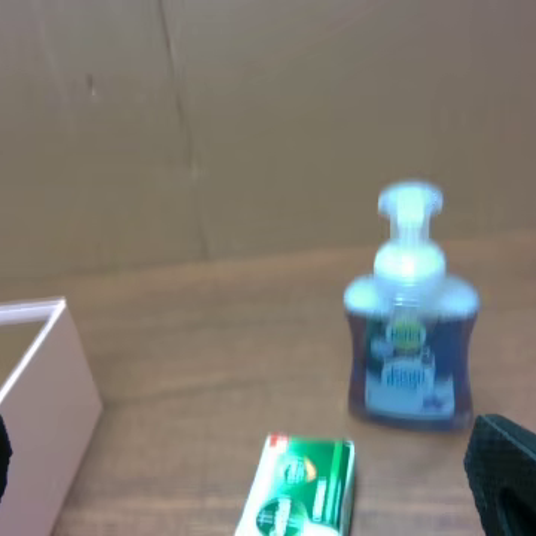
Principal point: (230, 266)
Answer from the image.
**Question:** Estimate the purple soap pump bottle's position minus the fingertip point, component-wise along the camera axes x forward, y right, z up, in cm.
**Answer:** (18.5, 10.5, 1.2)

